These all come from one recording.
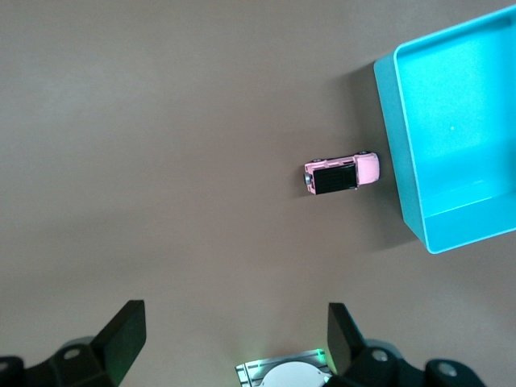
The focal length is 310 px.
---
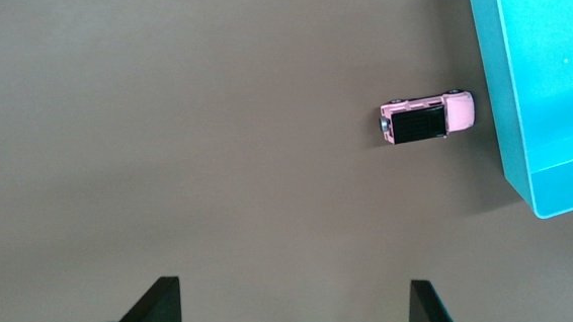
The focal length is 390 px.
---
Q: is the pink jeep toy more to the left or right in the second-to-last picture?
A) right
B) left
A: A
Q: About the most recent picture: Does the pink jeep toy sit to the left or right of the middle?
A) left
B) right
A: B
